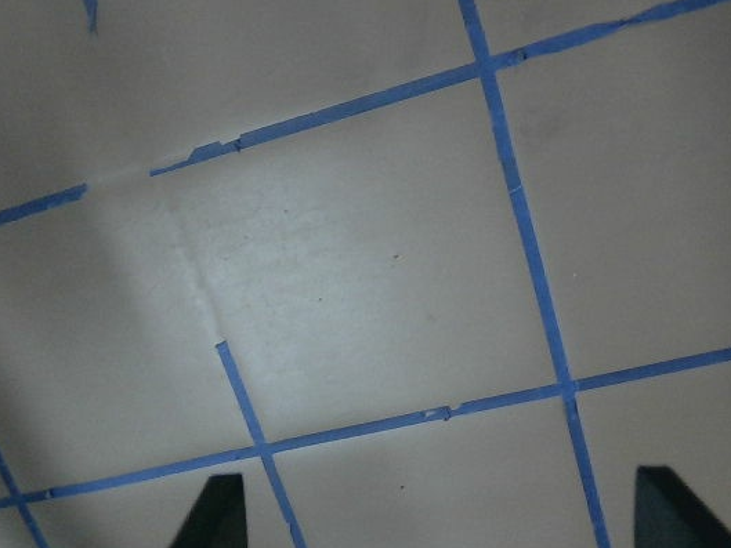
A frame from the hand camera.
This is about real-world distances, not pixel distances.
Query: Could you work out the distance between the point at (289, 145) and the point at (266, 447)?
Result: 24.6 cm
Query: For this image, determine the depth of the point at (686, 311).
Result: 44.3 cm
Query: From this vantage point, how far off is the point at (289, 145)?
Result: 44.8 cm
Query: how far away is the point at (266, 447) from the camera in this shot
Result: 52.8 cm
